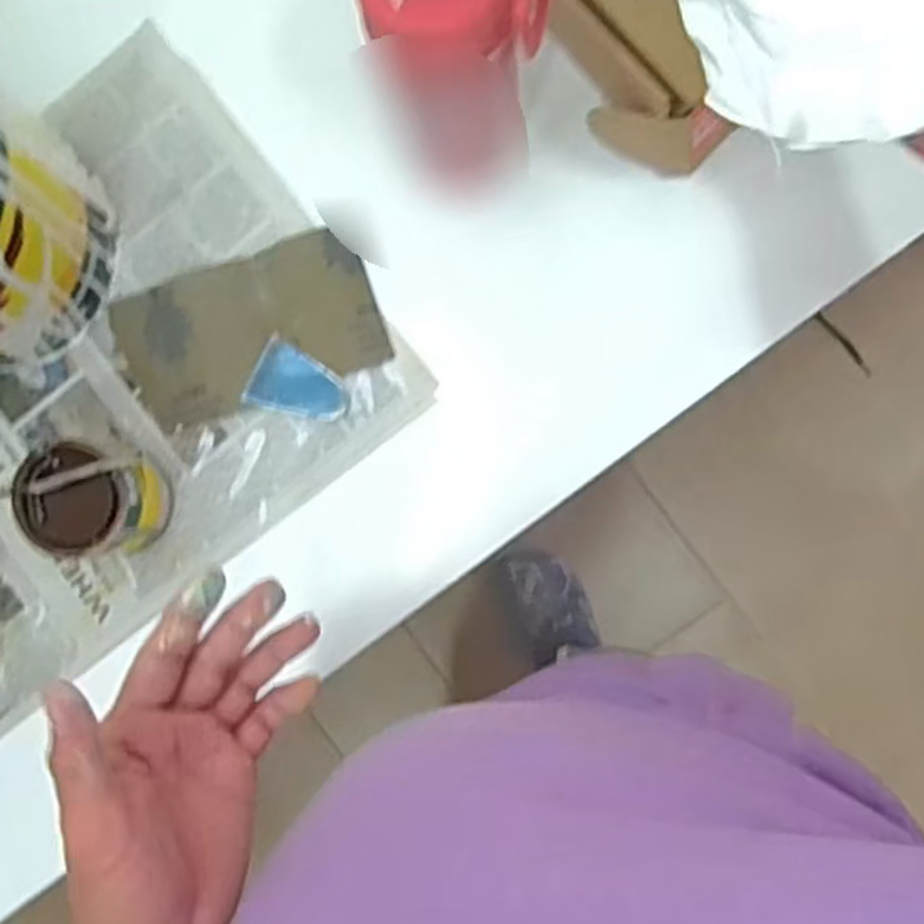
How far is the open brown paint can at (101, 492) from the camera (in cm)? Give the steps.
Endpoints: (8, 499), (174, 499)
Actual size ≈ 10.6 cm
Size in pixels = 174 - 8 = 166 px
Focal length ≈ 940 px
Distance from the camera = focal length · actual size / size in pixels = 940 · 10.6 / 166 = 60.0 cm
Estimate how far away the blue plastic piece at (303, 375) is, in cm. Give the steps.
Endpoints: (254, 368), (345, 413)
Actual size ≈ 6.7 cm
Size in pixels = √((345 - 254)² + (413 - 368)²) = 102 px
Distance from the camera = focal length · actual size / size in pixels = 940 · 6.7 / 102 = 61.7 cm
